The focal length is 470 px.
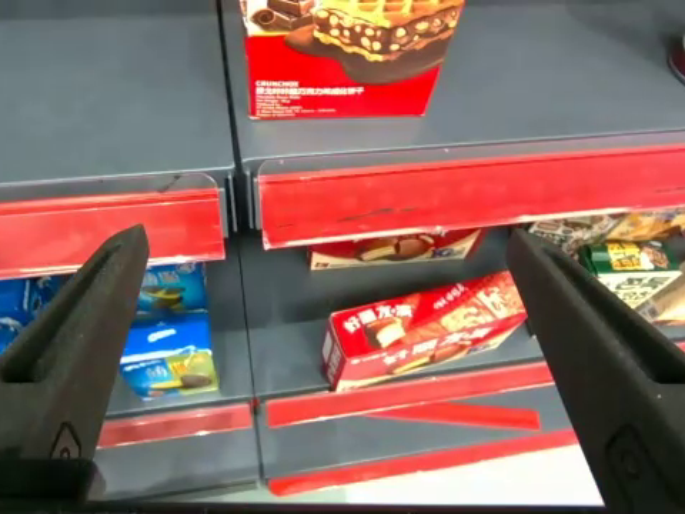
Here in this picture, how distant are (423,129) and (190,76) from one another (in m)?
0.132

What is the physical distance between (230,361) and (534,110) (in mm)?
450

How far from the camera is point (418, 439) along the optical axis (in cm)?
79.7

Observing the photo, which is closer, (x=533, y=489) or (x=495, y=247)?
(x=495, y=247)

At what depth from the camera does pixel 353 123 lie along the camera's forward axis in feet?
0.807

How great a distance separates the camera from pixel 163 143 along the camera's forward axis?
227mm

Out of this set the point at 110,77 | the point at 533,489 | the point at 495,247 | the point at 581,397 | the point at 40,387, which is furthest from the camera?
the point at 533,489

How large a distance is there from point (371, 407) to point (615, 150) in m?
0.439

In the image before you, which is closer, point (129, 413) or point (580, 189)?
point (580, 189)

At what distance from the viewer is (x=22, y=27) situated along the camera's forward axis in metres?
0.261

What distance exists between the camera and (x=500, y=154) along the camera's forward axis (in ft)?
0.827

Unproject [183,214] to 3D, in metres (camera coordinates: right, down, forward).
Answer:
(-0.079, -0.021, 0.223)

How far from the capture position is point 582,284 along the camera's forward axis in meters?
0.106

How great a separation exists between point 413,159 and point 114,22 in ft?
0.664

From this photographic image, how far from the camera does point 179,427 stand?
551mm

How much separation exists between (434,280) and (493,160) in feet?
1.440

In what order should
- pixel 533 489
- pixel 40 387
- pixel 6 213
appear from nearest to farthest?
pixel 40 387, pixel 6 213, pixel 533 489

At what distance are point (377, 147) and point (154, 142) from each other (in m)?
0.113

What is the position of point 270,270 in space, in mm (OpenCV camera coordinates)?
(-103, 19, 651)

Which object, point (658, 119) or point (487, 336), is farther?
point (487, 336)

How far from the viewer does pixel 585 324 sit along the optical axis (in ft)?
0.314

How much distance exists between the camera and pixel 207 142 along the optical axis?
0.230 meters

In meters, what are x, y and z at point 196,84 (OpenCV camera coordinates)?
(-0.082, -0.096, 0.252)
